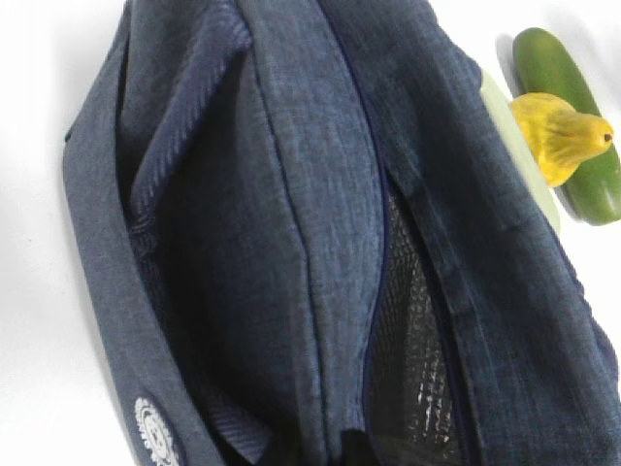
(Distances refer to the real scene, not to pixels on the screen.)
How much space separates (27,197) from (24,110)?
54 mm

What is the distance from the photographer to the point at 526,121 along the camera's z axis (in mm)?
325

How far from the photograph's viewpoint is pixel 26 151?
28.4 cm

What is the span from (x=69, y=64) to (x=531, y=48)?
0.348 metres

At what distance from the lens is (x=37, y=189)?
0.281 meters

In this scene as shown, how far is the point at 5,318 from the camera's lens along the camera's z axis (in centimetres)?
26.5

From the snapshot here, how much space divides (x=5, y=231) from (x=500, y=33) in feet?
1.388

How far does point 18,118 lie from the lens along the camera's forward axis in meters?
0.286

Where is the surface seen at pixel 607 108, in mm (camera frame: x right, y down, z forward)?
(294, -108, 477)

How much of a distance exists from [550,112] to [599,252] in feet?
0.565

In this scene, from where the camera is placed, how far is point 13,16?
11.76 inches

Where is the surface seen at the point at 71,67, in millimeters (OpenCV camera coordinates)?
(-149, -94, 301)

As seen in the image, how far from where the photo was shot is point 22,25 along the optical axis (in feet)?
0.982

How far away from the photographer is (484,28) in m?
0.434

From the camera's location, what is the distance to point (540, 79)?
387mm

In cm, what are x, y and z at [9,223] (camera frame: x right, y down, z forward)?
(-17.2, 0.4, 27.5)
